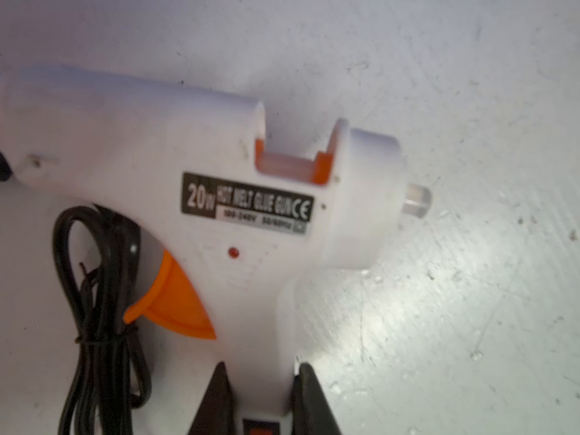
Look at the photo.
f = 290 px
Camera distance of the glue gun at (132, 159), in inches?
2.3 inches
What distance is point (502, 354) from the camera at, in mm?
123 millimeters
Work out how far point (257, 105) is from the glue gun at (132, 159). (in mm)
28 millimeters
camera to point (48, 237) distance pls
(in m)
0.107 meters
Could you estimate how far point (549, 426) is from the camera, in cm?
12.8 centimeters
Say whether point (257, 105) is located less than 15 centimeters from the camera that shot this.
yes
